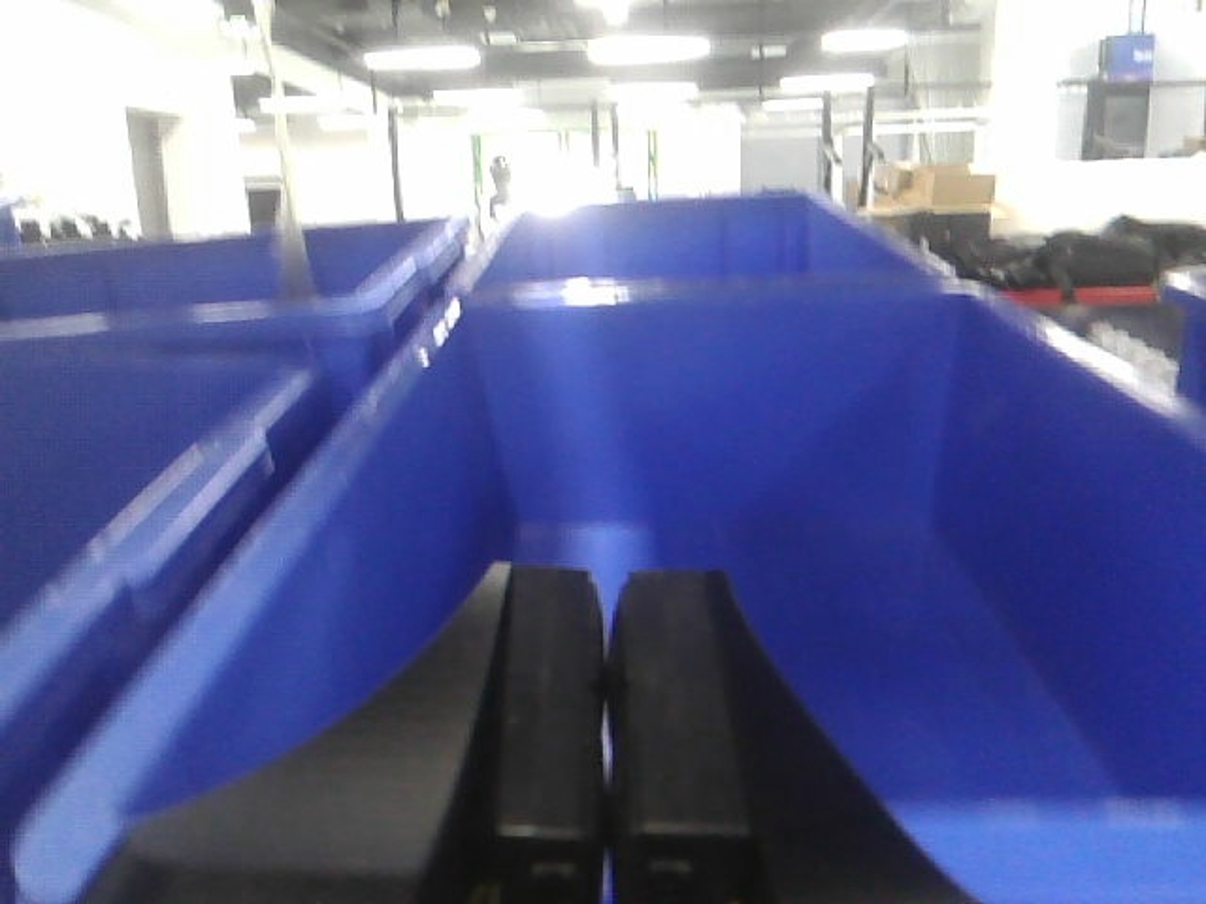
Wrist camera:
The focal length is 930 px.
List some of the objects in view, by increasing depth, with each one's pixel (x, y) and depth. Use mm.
- blue plastic bin: [125, 484]; 518 mm
- blue plastic bin: [1186, 290]; 563 mm
- blue plastic bin: [973, 552]; 565 mm
- blue plastic bin: [330, 255]; 838 mm
- blue plastic bin: [771, 236]; 1039 mm

